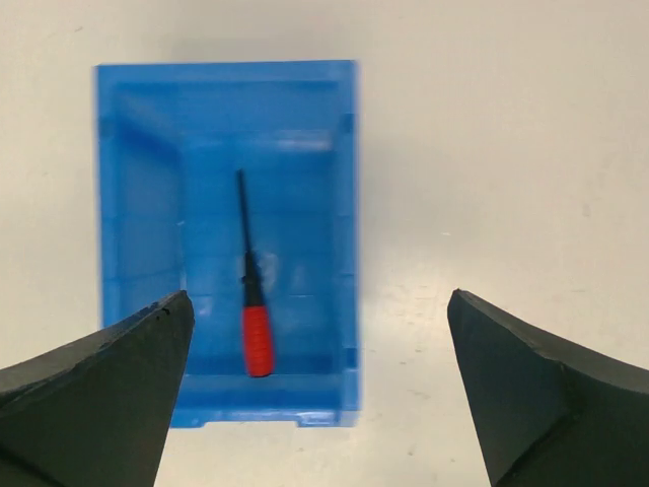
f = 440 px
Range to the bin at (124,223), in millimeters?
269 mm.
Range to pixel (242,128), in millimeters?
349 mm.
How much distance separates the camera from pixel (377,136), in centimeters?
36.6 cm.
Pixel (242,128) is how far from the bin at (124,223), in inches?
5.0 in.
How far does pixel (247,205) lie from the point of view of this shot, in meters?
0.367 m.
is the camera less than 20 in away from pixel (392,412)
Yes.
